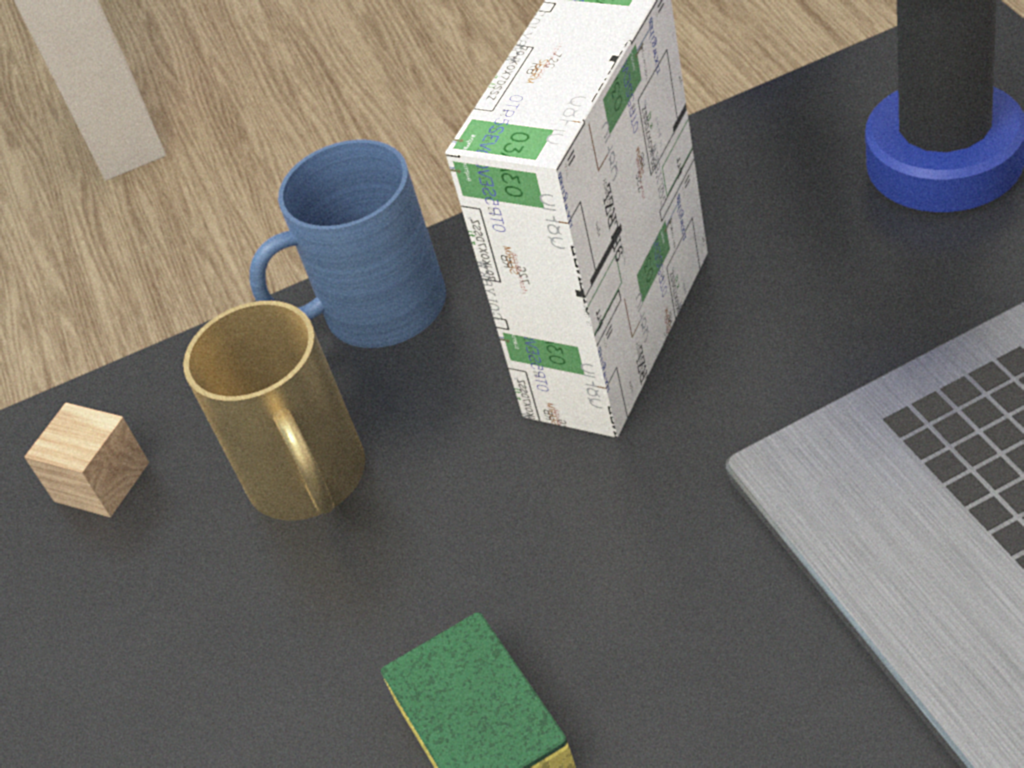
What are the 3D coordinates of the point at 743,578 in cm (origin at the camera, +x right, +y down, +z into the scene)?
(12.3, 10.3, 83.6)

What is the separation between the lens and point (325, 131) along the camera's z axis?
8.041 ft

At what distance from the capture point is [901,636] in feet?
2.562

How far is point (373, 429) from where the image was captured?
0.959 metres

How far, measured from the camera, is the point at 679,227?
37.23 inches

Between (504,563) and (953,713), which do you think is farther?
(504,563)

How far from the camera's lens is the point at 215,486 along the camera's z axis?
3.129 feet

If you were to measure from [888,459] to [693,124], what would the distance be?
1.094 feet

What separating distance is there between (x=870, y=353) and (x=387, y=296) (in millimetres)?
294

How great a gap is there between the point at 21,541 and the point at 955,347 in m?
0.565

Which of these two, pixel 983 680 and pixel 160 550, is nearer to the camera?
pixel 983 680

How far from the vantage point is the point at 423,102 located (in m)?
2.451

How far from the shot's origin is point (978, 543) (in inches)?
31.80

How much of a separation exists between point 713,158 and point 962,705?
44.5 cm

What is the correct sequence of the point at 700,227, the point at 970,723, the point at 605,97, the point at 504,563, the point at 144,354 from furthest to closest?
the point at 144,354
the point at 700,227
the point at 504,563
the point at 605,97
the point at 970,723

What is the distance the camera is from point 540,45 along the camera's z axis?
0.834 m

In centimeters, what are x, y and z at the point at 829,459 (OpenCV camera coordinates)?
(17.4, 4.1, 86.2)
